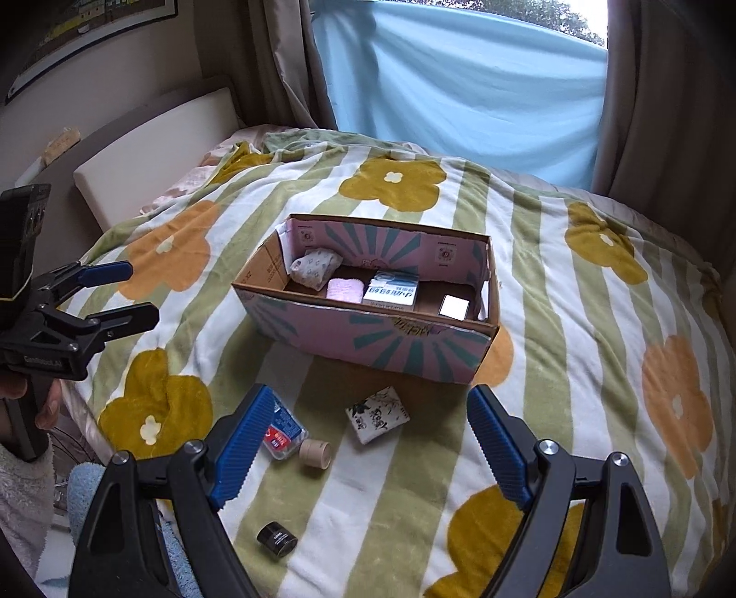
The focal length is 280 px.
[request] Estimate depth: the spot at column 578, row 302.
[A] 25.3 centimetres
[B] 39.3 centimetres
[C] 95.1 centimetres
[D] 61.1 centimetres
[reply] [B] 39.3 centimetres
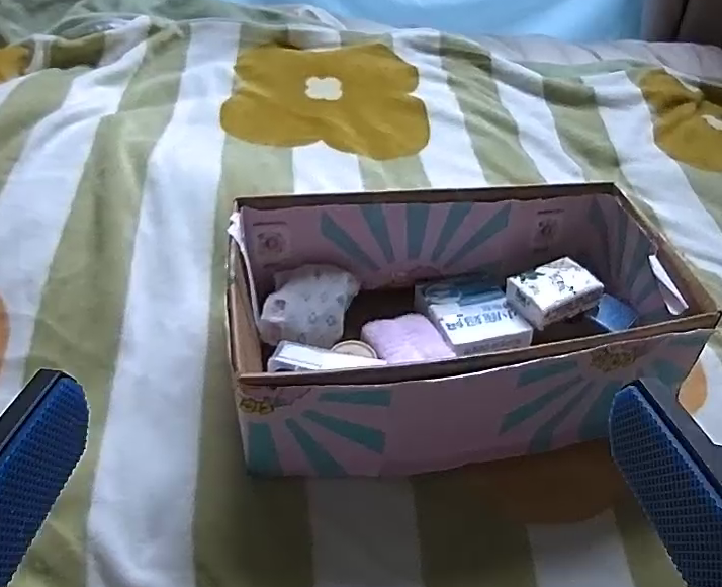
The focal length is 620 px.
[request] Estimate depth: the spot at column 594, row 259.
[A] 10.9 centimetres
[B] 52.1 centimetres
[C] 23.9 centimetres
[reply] [B] 52.1 centimetres
